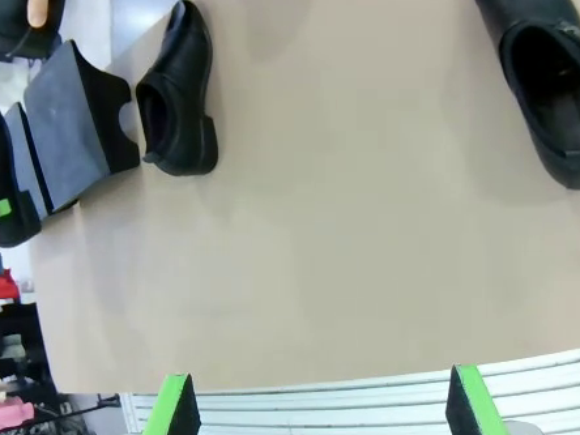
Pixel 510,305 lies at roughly 16.1 inches from the camera.
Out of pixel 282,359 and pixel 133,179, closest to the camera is pixel 282,359.
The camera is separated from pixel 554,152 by 12.3 inches.
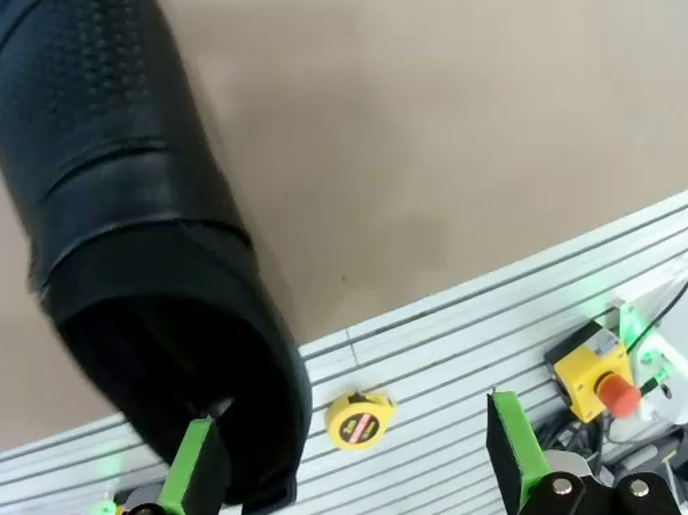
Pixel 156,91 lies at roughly 5.7 inches from the camera.
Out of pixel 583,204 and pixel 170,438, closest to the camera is pixel 170,438.
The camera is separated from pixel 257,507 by 6.2 inches.
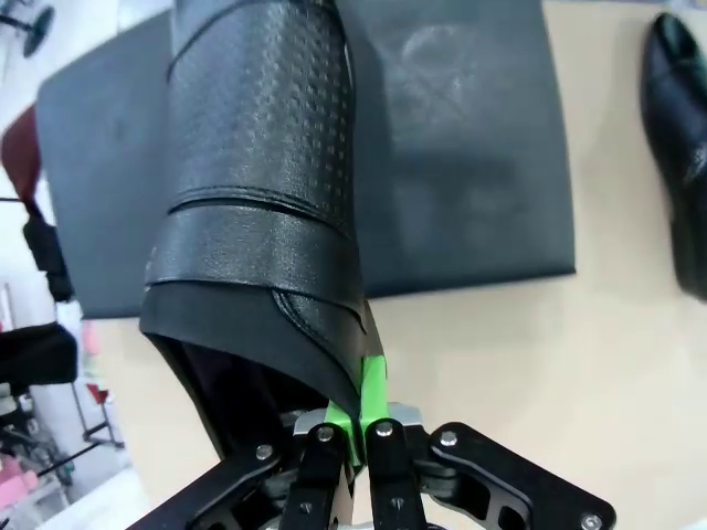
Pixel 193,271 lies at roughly 4.1 inches from the camera.
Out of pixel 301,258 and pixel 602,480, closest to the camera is pixel 301,258.
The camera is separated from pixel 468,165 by 9.7 inches.
